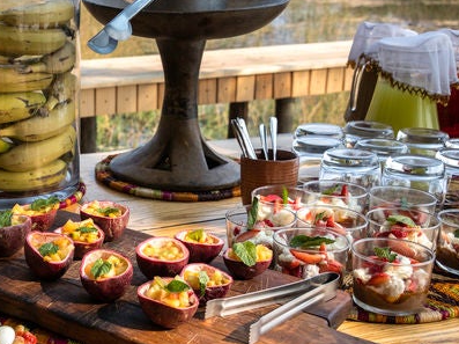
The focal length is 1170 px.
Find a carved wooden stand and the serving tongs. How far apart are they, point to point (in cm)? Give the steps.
Carved wooden stand: at (182, 79), depth ≈ 191.1 cm
Serving tongs: at (273, 295), depth ≈ 138.5 cm
Offset across the image ≈ 28.8 cm
Depth offset = 191.1 − 138.5 = 52.6 cm
Distance = √(offset across the image² + depth offset²) = √(28.8² + 52.6²) = 60.0 cm
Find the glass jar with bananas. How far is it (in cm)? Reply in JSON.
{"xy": [17, 86], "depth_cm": 174.7}
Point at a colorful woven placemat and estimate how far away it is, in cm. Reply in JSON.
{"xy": [442, 301], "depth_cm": 148.0}
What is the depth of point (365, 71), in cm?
208.7
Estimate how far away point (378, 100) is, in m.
2.051
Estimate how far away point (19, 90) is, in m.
1.752
